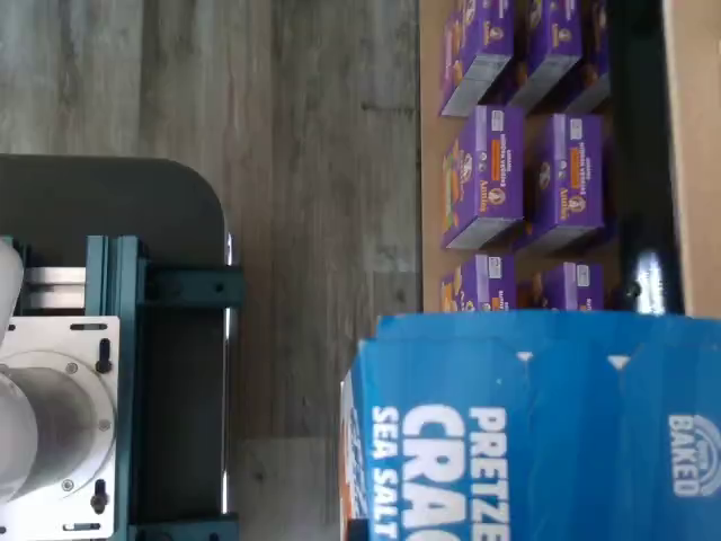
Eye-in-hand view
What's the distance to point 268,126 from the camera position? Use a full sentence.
Point 268,126 is at a depth of 105.5 cm.
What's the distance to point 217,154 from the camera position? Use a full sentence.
Point 217,154 is at a depth of 103.9 cm.
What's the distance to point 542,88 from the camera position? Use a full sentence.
Point 542,88 is at a depth of 92.4 cm.
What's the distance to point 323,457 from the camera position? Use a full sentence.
Point 323,457 is at a depth of 98.3 cm.
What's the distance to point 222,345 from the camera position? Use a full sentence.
Point 222,345 is at a depth of 67.7 cm.
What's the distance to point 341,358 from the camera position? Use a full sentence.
Point 341,358 is at a depth of 101.0 cm.
